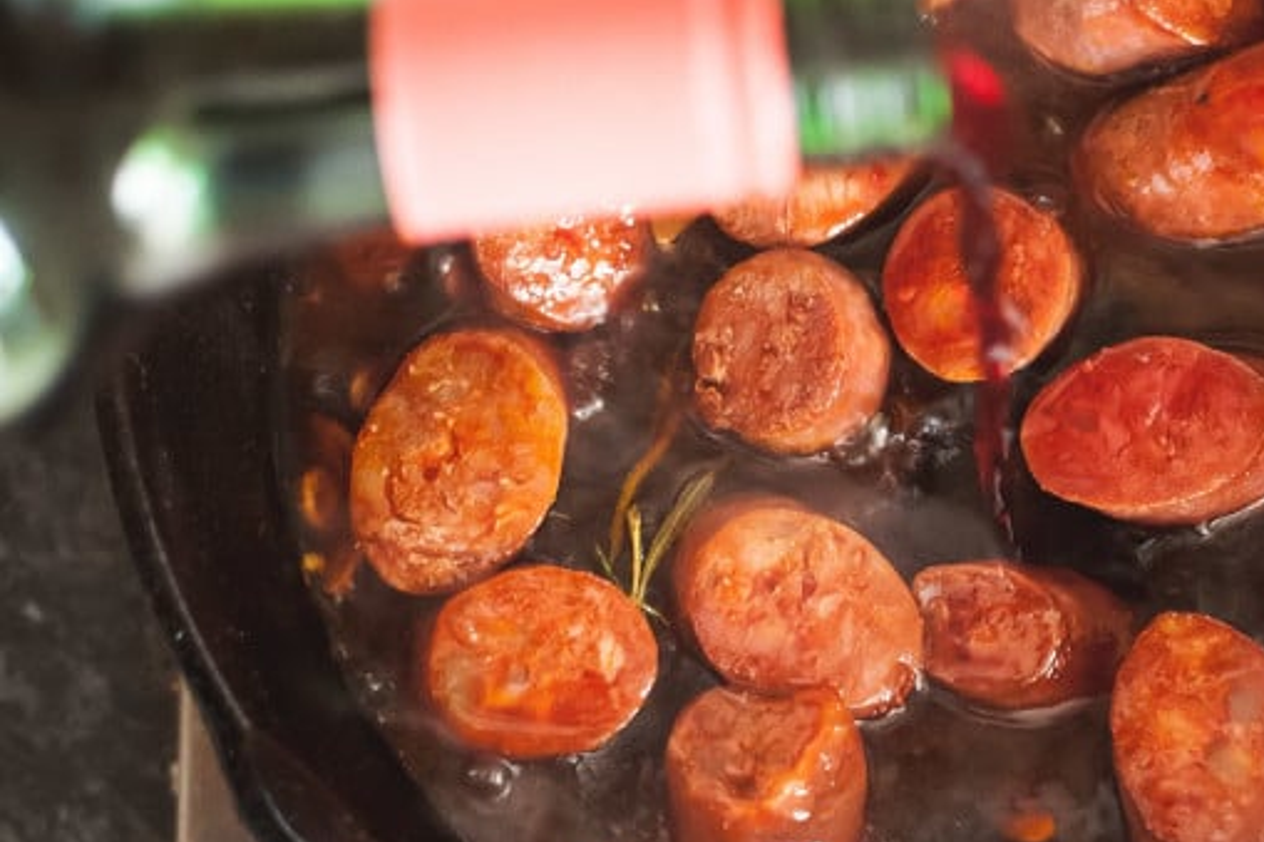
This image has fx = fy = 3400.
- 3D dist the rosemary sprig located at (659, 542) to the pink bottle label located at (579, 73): 17 cm
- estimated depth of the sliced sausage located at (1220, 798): 51 cm
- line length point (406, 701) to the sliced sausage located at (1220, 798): 13 cm
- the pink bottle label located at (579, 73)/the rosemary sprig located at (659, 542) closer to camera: the pink bottle label
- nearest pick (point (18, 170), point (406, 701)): point (18, 170)
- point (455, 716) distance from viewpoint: 53 cm
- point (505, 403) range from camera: 54 cm
